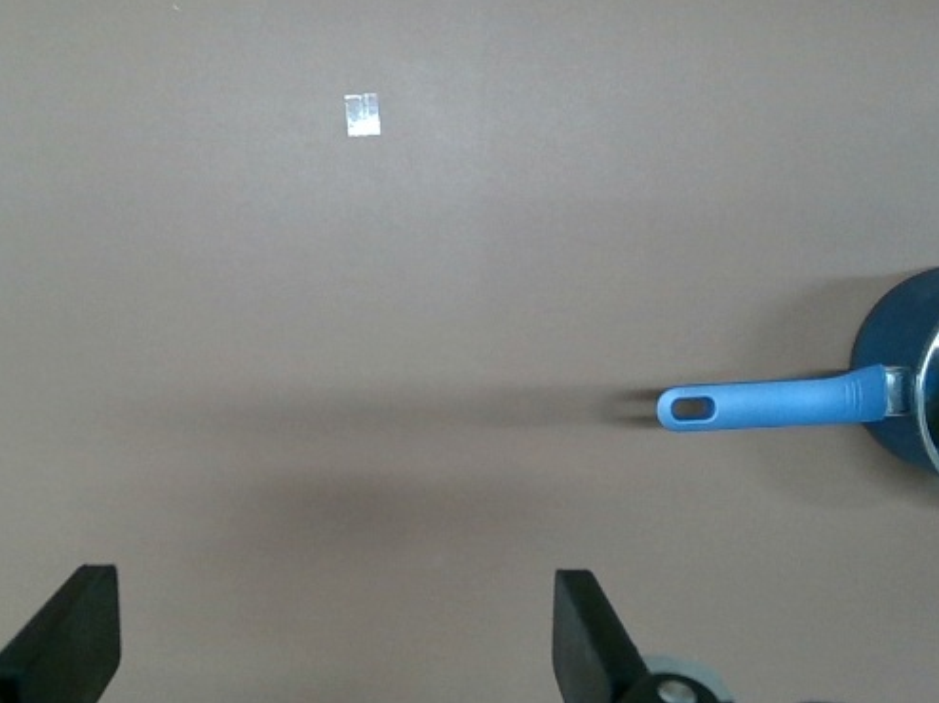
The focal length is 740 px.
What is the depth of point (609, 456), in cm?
56.8
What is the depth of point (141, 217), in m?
0.56
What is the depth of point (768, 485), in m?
0.57
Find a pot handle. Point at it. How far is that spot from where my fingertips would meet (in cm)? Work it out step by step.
Where the fingertips would meet: pixel (339, 583), depth ≈ 16.4 cm
Pot handle: pixel (768, 403), depth ≈ 46.3 cm
Ahead = object depth - fingertip depth = 46.3 - 16.4 = 29.9 cm
Right of the fingertips ≈ 25.2 cm
Down from the fingertips ≈ 0.0 cm
Distance = √(ahead² + right² + down²) = √(29.9² + 25.2² + 0.0²) = 39.1 cm
